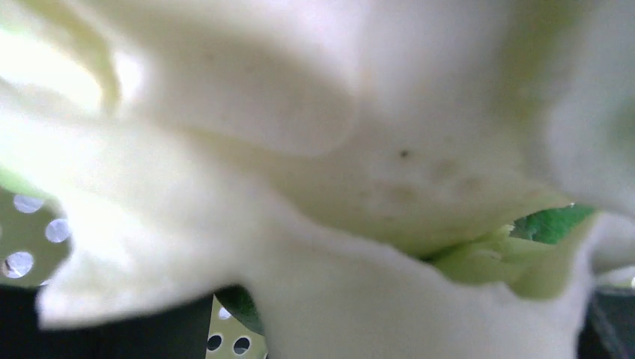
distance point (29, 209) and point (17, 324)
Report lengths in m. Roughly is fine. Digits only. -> 0.09
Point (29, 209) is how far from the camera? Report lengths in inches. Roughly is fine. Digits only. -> 4
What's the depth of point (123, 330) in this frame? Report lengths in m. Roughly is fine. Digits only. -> 0.05
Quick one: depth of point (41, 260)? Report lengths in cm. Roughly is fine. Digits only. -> 11
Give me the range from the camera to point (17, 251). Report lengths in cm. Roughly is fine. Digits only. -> 10
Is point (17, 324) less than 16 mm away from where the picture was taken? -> No.
